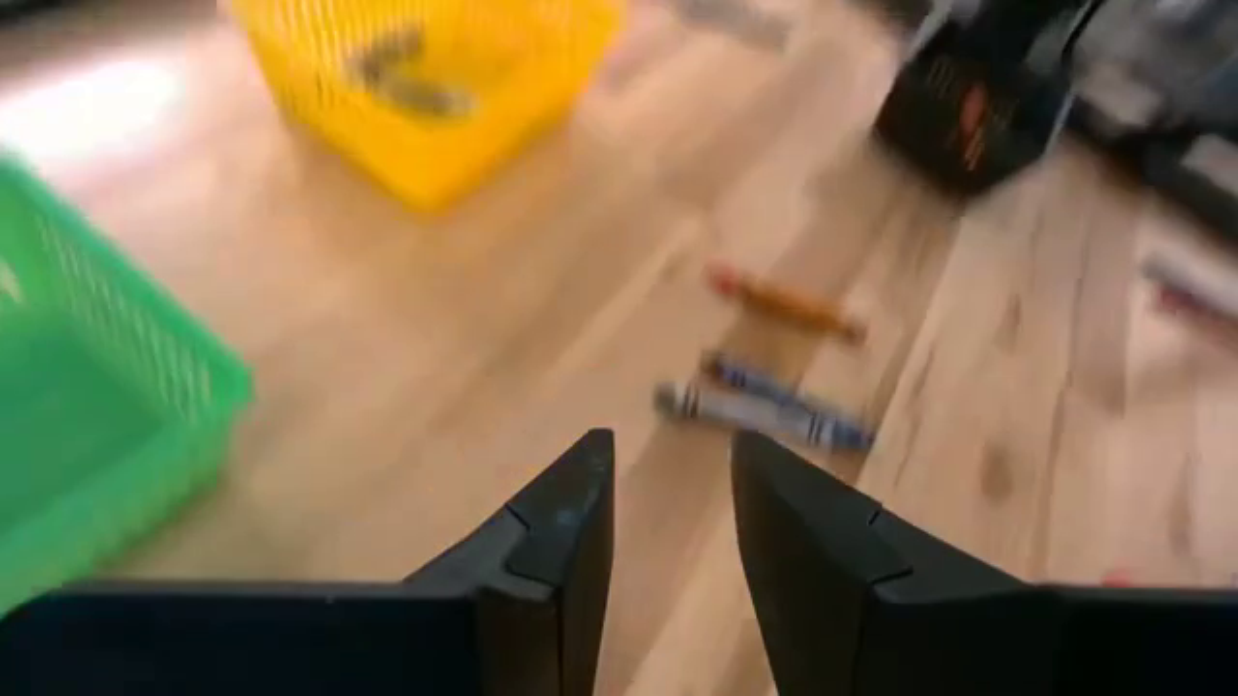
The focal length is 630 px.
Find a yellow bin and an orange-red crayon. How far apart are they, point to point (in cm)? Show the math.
Yellow bin: pixel (428, 80), depth ≈ 32.6 cm
Orange-red crayon: pixel (763, 296), depth ≈ 32.3 cm
Difference in the image plane ≈ 20.8 cm
Depth difference = 32.6 − 32.3 = 0.3 cm
Distance = √(difference in the image plane² + depth difference²) = √(20.8² + 0.3²) = 20.8 cm
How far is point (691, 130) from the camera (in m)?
0.381
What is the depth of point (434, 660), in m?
0.035
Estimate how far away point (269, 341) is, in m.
0.232
